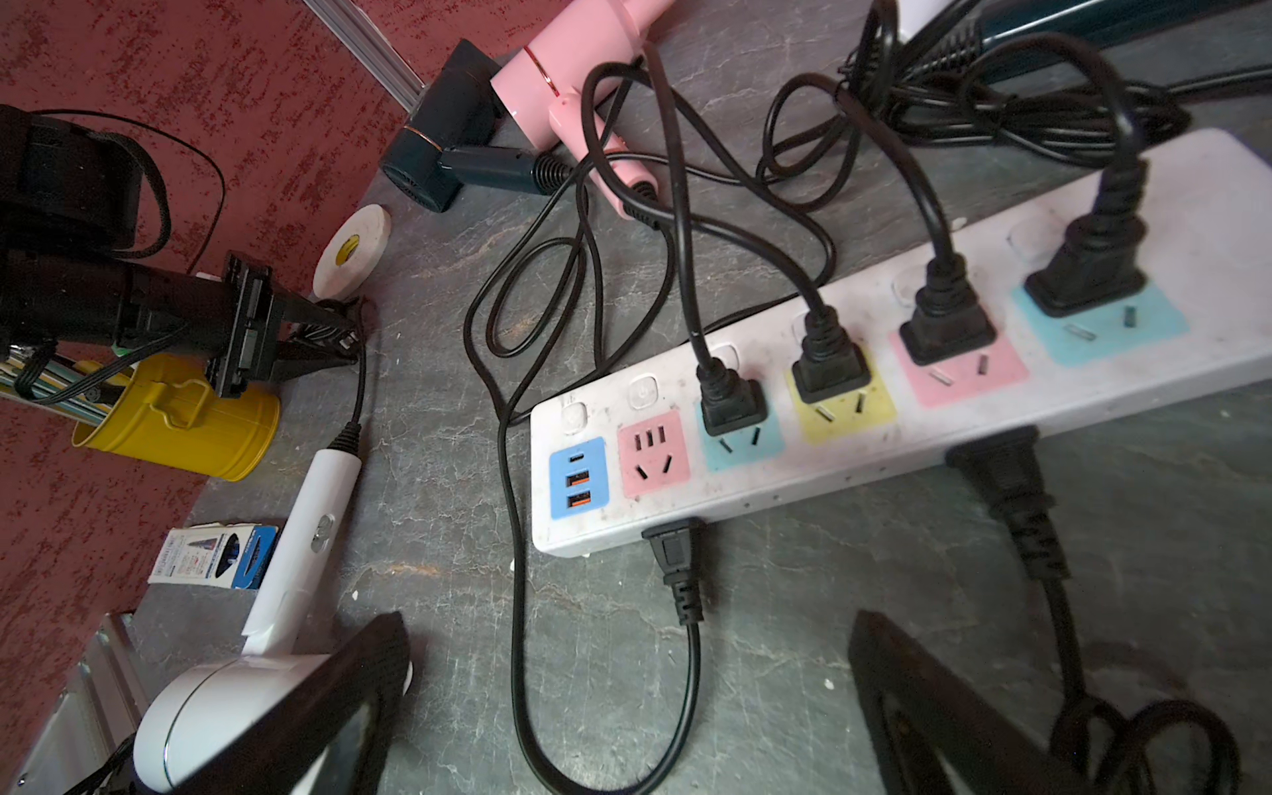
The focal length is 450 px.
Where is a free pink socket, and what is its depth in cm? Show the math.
Location: (651, 442)
Endpoints: (644, 421), (659, 488)
Apparent span = sqrt((659 - 644)^2 + (488 - 421)^2) = 69 px
Actual span ≈ 3.1 cm
Depth = focal length * actual span / apparent span = 450 * 3.1 / 69 = 20.2 cm
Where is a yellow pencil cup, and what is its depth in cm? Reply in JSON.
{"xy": [169, 423], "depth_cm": 39.1}
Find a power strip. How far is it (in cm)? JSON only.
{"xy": [1110, 362], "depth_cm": 14.4}
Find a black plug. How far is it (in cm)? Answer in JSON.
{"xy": [832, 371], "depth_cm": 16.9}
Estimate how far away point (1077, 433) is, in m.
0.165
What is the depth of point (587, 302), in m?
0.314
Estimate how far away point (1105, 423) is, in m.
0.162
